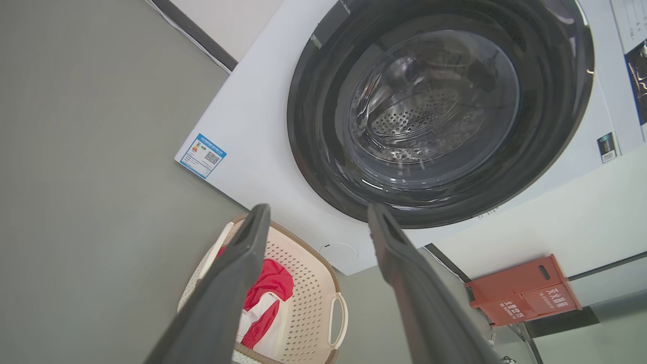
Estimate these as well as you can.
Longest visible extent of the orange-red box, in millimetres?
441 millimetres

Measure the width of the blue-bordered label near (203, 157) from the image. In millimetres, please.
69 millimetres

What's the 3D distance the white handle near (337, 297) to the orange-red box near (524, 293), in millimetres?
1302 millimetres

